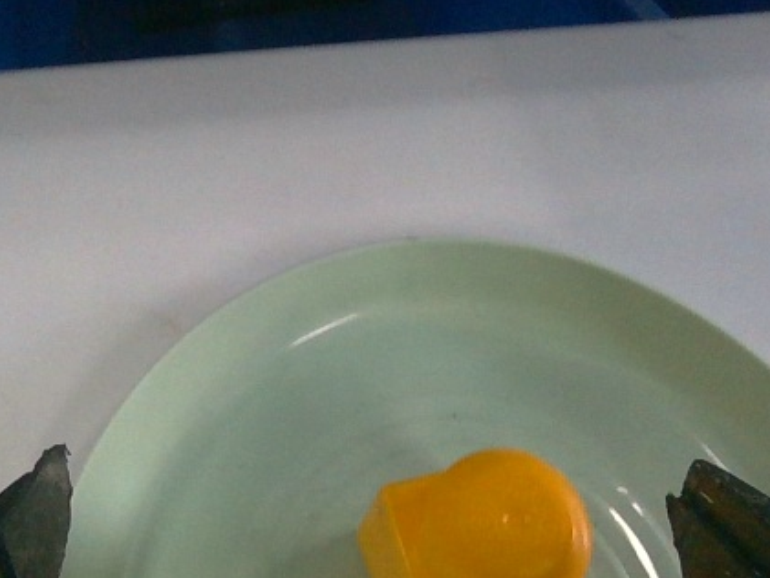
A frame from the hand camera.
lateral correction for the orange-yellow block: Right by 0.019 meters.
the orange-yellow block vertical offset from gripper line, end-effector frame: Down by 0.020 meters.
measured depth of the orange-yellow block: 0.119 meters.
